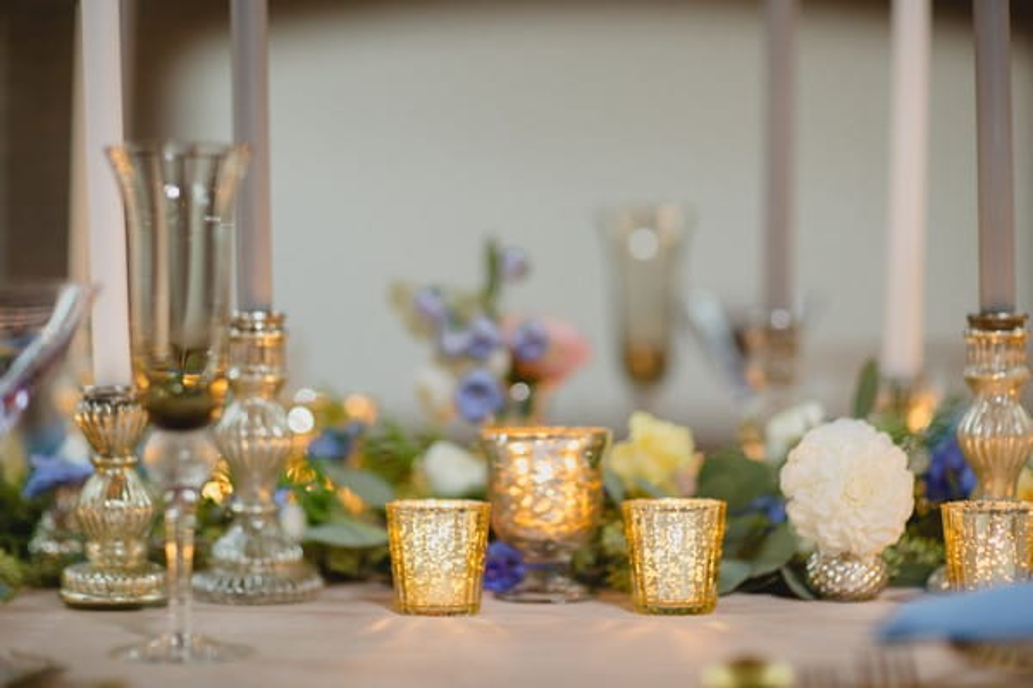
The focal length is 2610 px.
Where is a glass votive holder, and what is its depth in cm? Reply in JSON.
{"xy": [546, 503], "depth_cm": 142.9}
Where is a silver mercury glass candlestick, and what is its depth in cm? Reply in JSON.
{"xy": [255, 477], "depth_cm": 145.4}
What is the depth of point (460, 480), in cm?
159.1
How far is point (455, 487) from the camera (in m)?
1.59
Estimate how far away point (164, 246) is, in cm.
131.1
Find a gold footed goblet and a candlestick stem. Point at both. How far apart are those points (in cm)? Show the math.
Gold footed goblet: pixel (181, 344), depth ≈ 129.6 cm
Candlestick stem: pixel (112, 508), depth ≈ 145.2 cm
Difference in the image plane ≈ 10.8 cm
Depth difference = 145.2 - 129.6 = 15.6 cm
Distance = sqrt(difference in the image plane^2 + depth difference^2) = sqrt(10.8^2 + 15.6^2) = 19.0 cm
